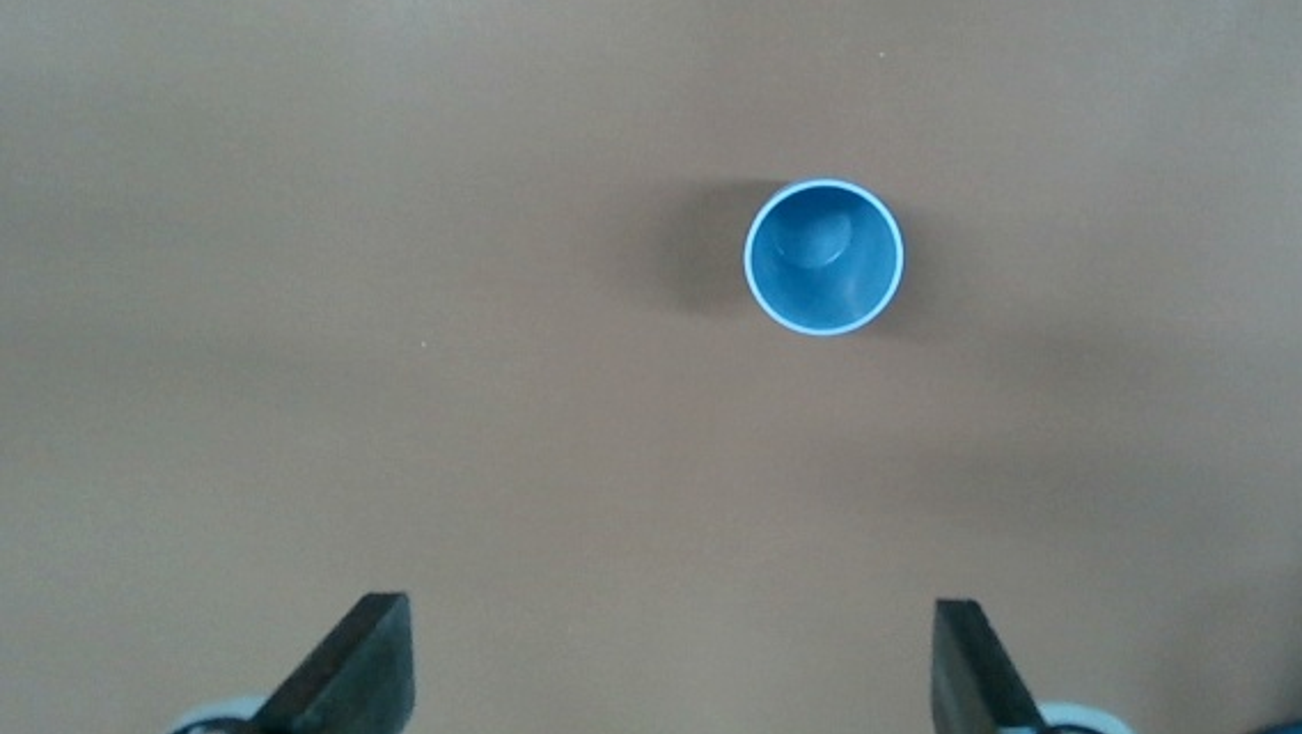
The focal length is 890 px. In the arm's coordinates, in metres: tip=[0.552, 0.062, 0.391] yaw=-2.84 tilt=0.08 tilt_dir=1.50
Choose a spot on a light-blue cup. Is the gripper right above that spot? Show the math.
Light-blue cup: at (821, 248)
Where the gripper would land: (734, 271)
Error right in the picture ≈ 0.054 m
Error up in the picture ≈ 0.015 m
Picture right, in the arm's axes = (cos(yaw), sin(yaw)) = (cos(-2.84), sin(-2.84)) = (-0.955, -0.297)
Picture up, in the arm's axes = (-sin(yaw), cos(yaw)) = (0.297, -0.955)
Move = error right · picture right + error up · picture up = 0.054 · (-0.955, -0.297) + 0.015 · (0.297, -0.955) = (-0.047, -0.030) m
Goal = tip + move = (0.552, 0.062) + (-0.047, -0.030) = (0.505, 0.032) m
Distance to move = √((-0.047)² + (-0.030)²) = 0.056 m
Lined up (within 0.02 m)? 0.056 ≥ 0.02, so no
